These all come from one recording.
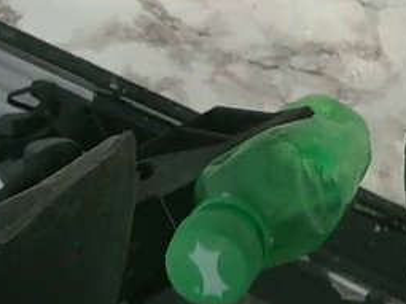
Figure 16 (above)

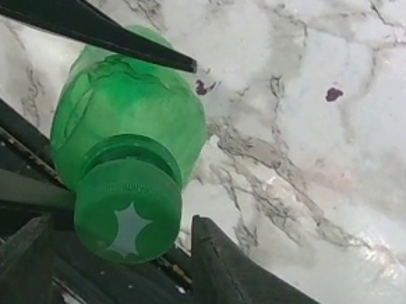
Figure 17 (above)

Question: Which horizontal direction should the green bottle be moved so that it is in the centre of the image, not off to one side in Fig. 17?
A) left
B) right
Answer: B

